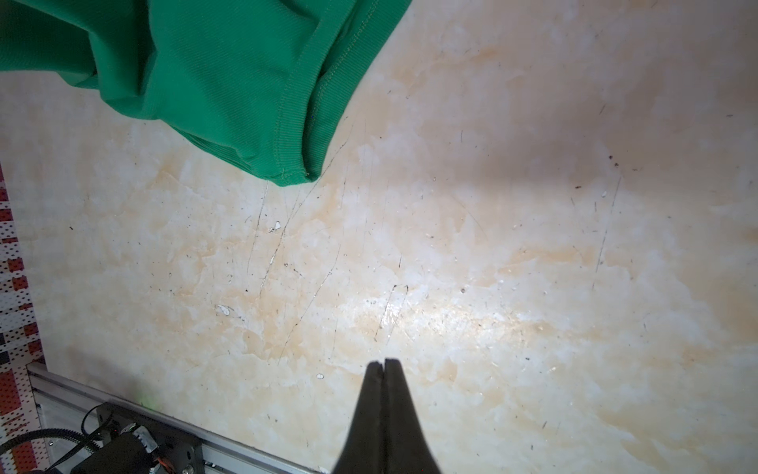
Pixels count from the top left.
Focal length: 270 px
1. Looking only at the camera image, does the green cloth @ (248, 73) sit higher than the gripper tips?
Yes
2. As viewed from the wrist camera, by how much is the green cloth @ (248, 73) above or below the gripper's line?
Up 9.8 cm
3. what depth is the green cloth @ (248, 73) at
~20.4 cm
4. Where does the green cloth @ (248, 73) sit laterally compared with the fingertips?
Left 10.1 cm
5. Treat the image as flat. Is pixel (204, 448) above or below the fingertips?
Below
